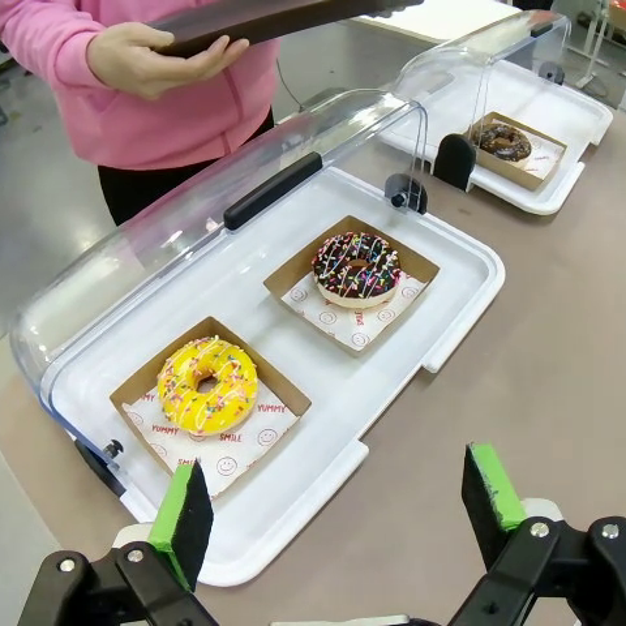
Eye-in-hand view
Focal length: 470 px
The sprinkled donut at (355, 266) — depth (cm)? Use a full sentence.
In this image, the depth of the sprinkled donut at (355, 266) is roughly 48.5 centimetres.
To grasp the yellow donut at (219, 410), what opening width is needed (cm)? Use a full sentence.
To fit around the yellow donut at (219, 410), the fingers should spread 9.3 centimetres.
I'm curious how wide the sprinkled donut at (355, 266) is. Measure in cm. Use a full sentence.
From the image, the width of the sprinkled donut at (355, 266) is estimated at 9.0 centimetres.
